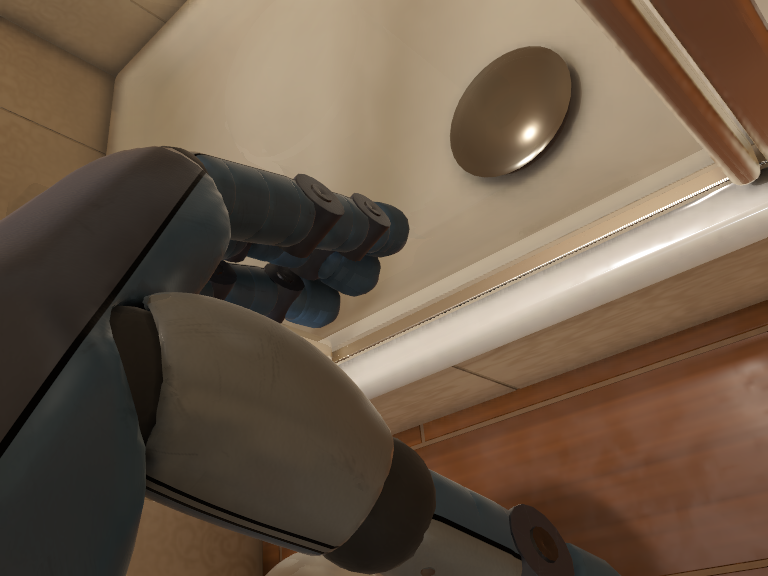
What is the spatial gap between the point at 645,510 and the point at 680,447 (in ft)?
0.181

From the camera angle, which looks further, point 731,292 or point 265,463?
point 731,292

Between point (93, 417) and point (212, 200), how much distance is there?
0.163 ft

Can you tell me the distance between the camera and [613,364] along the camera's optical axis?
0.595m

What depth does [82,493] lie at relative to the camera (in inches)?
2.56

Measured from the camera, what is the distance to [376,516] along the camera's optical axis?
0.300ft

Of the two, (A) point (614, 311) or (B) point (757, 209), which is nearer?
(B) point (757, 209)

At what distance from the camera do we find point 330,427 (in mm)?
85

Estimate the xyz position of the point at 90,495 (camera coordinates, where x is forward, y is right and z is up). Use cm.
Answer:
(6.6, -2.7, -1.9)

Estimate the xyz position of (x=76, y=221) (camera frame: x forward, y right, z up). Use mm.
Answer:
(86, -37, 8)

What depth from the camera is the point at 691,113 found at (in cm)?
34.4

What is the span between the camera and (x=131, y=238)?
90 millimetres

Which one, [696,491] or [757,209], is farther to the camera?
[696,491]

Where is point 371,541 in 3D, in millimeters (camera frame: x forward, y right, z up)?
(92, -2, -33)

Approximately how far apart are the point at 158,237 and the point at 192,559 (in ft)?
2.428

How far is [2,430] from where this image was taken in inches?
2.38

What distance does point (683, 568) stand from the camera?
51.2 centimetres

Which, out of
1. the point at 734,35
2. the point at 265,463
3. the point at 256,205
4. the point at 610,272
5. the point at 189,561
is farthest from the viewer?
the point at 189,561

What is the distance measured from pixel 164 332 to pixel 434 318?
1.567ft

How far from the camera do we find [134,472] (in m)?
0.073

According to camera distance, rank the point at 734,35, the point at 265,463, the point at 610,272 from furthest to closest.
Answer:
the point at 610,272
the point at 734,35
the point at 265,463

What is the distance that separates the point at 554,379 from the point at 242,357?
0.578m
